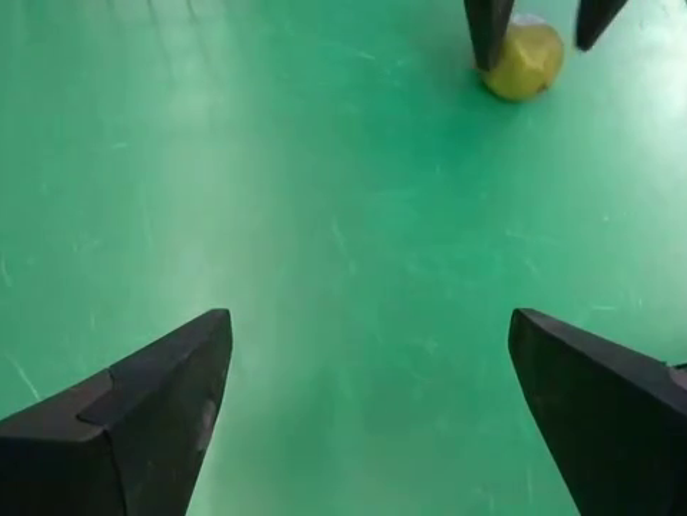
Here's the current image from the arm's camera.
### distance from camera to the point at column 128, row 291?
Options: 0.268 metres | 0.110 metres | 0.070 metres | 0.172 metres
0.268 metres

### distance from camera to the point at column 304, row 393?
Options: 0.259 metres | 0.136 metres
0.259 metres

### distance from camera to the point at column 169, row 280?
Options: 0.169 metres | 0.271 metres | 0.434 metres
0.271 metres

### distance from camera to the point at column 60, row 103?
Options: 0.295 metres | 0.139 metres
0.295 metres

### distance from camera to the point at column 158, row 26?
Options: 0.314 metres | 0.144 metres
0.314 metres

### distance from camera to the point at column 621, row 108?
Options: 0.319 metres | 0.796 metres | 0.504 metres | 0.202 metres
0.319 metres

